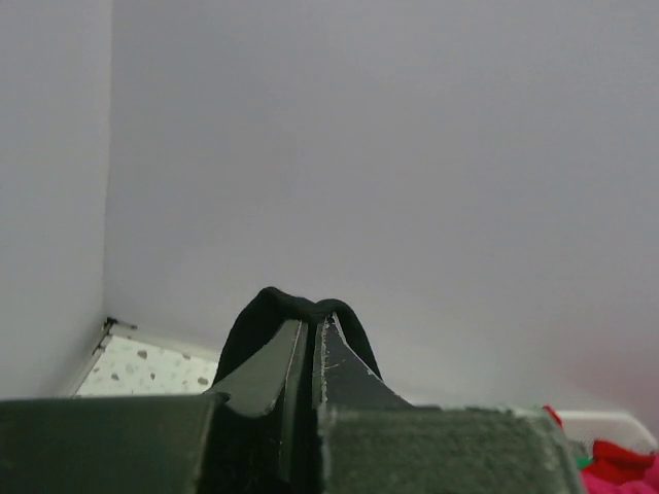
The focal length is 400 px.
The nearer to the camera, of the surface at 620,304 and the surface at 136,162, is the surface at 136,162.
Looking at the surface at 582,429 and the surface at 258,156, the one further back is the surface at 582,429.
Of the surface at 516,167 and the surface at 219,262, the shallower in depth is the surface at 516,167.
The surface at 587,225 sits 60 centimeters from the camera.
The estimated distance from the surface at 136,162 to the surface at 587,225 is 67 centimeters.
